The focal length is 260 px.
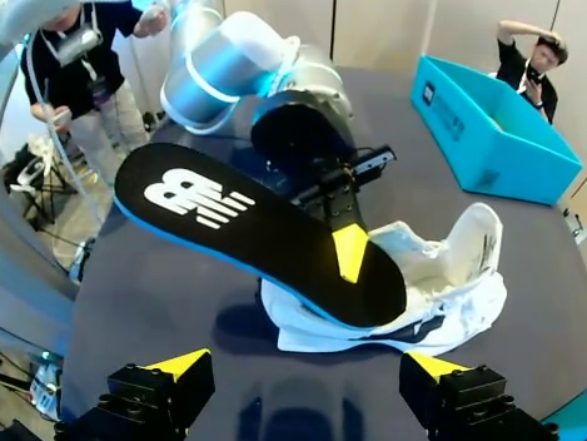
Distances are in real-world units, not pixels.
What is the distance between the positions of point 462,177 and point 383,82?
0.45 m

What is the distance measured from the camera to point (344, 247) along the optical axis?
0.618 ft

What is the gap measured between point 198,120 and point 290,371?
32.9cm

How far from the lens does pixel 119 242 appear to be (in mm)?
358

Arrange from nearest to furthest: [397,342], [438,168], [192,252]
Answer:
[397,342] < [192,252] < [438,168]

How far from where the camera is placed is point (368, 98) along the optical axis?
2.003 feet

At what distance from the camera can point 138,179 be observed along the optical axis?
0.363 ft

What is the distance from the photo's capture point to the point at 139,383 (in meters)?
0.06

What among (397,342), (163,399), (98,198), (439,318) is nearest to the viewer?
(163,399)

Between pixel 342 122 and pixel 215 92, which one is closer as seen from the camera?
pixel 342 122

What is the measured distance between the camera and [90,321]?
27.5 centimetres

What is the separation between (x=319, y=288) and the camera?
15.2 cm

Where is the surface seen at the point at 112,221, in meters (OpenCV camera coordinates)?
(-0.320, -0.011, 0.387)

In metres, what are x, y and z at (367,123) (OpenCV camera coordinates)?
(0.154, -0.213, 0.528)

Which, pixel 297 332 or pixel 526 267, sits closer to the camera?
pixel 297 332

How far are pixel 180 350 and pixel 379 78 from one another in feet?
2.79

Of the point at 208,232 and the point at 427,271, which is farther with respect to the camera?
the point at 427,271

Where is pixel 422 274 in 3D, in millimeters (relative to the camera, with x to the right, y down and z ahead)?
(123, 49, 227)

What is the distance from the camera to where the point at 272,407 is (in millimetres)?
219

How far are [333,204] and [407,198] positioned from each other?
0.749 feet

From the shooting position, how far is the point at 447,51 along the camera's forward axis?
128.4 cm

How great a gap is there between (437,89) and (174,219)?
585 millimetres

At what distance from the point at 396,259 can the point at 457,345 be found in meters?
0.13
